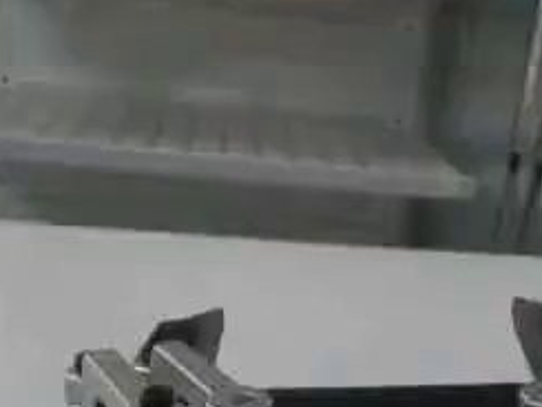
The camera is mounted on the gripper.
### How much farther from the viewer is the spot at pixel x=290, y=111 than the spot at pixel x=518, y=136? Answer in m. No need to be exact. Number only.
0.5

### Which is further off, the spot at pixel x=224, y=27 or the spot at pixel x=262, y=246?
spot at pixel x=224, y=27

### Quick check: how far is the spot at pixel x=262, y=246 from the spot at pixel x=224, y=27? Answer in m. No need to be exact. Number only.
0.9

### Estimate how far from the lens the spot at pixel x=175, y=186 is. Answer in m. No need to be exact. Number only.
1.5

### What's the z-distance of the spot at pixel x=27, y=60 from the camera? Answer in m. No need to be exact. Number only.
1.5

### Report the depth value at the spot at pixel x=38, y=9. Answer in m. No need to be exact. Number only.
1.5

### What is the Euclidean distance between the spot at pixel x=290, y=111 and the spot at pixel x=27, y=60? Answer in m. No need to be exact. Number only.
0.5

